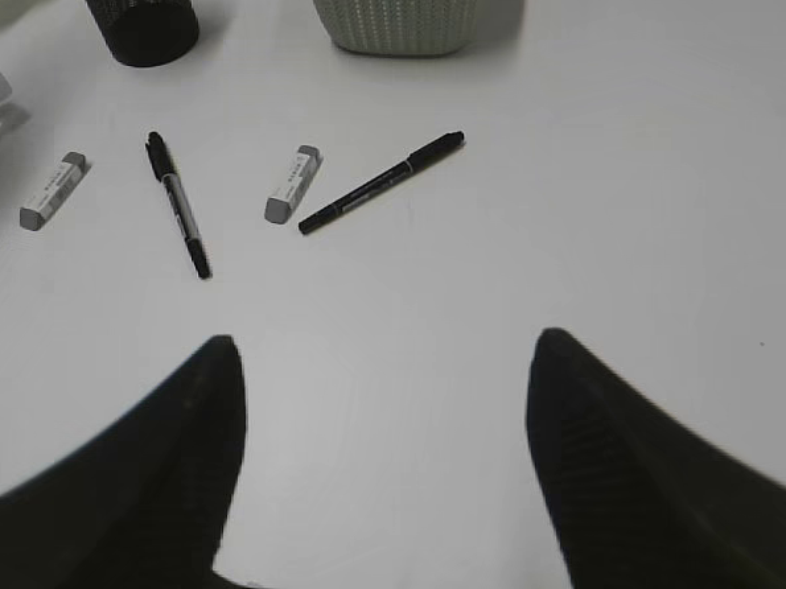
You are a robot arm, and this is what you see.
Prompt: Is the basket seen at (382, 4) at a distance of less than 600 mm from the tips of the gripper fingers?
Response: yes

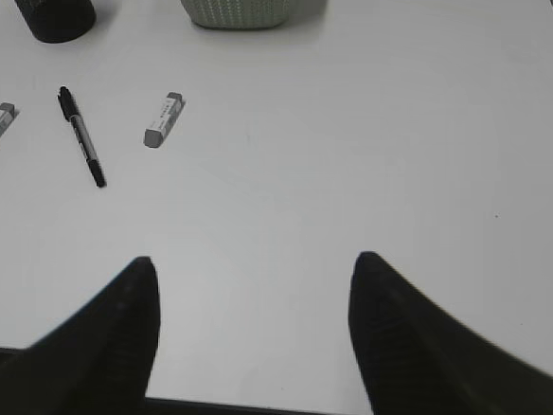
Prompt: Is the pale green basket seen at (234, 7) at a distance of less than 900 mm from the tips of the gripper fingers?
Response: yes

